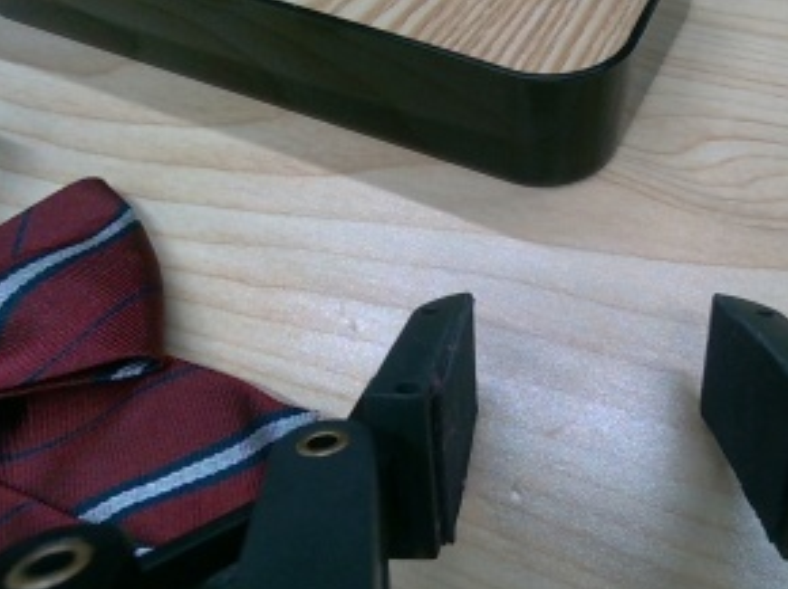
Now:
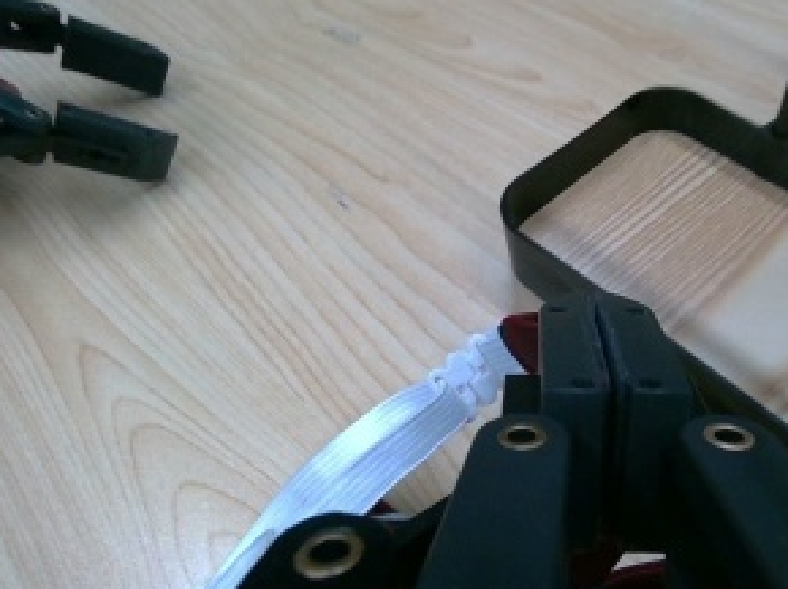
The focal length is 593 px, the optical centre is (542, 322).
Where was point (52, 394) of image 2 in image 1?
out of view
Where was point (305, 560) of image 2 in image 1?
on the gripper
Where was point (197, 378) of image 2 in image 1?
out of view
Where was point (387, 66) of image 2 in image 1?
out of view
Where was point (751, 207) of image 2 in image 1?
out of view
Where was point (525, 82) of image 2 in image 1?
out of view
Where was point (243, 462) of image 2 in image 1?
out of view
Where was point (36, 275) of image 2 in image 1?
out of view
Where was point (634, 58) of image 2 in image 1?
out of view
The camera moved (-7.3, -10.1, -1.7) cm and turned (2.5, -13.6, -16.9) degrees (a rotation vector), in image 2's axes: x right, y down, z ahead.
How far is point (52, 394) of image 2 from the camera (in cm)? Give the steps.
In image 1: out of view, so can't triangulate
Depth: about 20.4 cm
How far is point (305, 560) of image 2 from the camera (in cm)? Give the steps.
In image 1: it moves with the camera, so can't triangulate
Depth: about 5.7 cm
